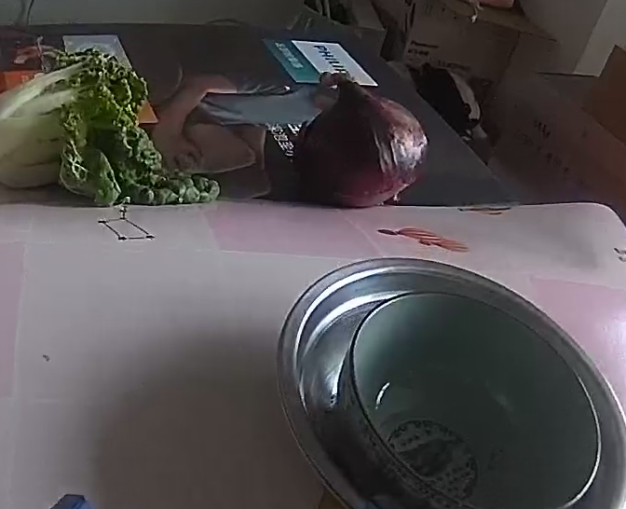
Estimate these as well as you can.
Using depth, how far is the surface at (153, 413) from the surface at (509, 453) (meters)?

About 0.152 meters.

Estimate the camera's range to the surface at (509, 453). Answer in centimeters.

About 27.2 centimeters.

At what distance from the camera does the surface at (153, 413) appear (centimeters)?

About 28.8 centimeters.

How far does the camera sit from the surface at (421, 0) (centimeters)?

About 146.7 centimeters.

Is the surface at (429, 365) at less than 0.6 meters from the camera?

Yes.

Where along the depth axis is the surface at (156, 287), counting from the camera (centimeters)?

About 34.5 centimeters.

